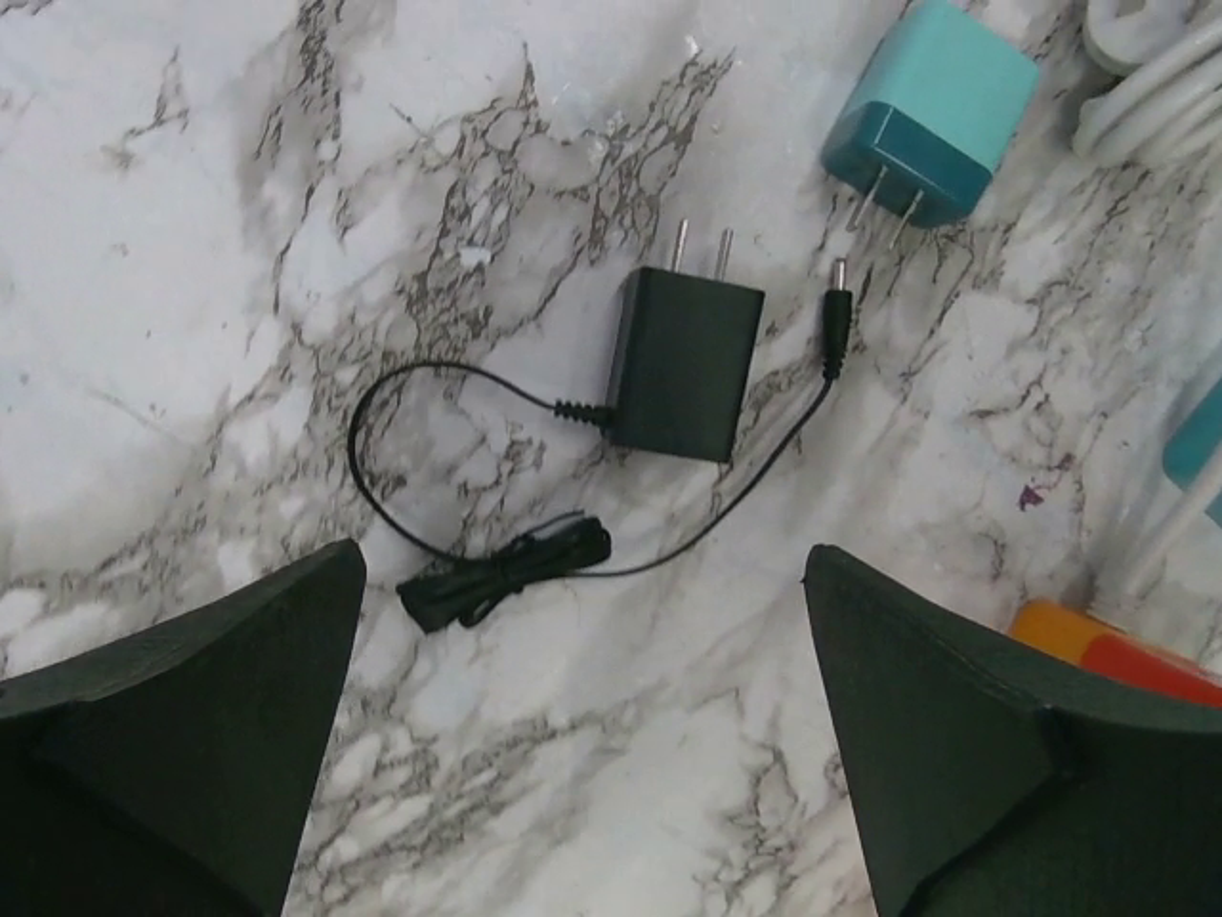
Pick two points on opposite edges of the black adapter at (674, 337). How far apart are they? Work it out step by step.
Actual span ≈ 3.5 cm
Opposite edges: (621, 327), (750, 352)
Apparent span = √((750 − 621)² + (352 − 327)²) = 131 px
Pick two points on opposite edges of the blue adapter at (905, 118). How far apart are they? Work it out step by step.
Actual span ≈ 4.4 cm
Opposite edges: (856, 90), (995, 170)
Apparent span = √((995 − 856)² + (170 − 90)²) = 160 px
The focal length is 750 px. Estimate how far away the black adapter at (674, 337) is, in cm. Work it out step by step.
Distance from the camera = focal length × actual span / apparent span = 750 × 3.5 / 131 = 20.0 cm
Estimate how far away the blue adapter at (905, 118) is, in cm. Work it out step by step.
Distance from the camera = focal length × actual span / apparent span = 750 × 4.4 / 160 = 20.6 cm
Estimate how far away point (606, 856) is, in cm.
25.1
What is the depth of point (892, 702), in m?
0.10
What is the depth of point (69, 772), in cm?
6.9
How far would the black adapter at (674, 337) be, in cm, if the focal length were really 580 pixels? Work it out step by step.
Distance from the camera = focal length × actual span / apparent span = 580 × 3.5 / 131 = 15.5 cm
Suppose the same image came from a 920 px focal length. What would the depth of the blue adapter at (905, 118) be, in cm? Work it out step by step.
Distance from the camera = focal length × actual span / apparent span = 920 × 4.4 / 160 = 25.3 cm
